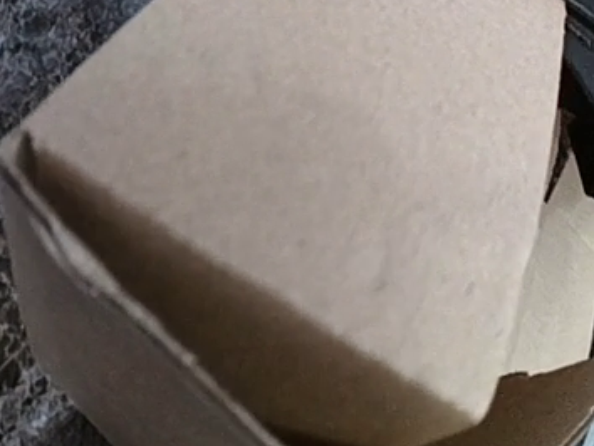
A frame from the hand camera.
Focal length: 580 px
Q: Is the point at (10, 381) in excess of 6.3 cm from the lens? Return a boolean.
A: true
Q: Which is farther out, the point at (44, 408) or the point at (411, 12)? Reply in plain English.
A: Of the two, the point at (44, 408) and the point at (411, 12), the farther is the point at (44, 408).
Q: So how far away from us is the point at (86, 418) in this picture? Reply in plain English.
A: From the lens, the point at (86, 418) is about 12.7 cm away.
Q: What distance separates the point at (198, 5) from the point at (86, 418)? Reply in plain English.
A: The 3D distance between the point at (198, 5) and the point at (86, 418) comes to 10.6 cm.
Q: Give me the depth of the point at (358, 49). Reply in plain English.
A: From where the picture was taken, the point at (358, 49) is about 6.4 cm away.
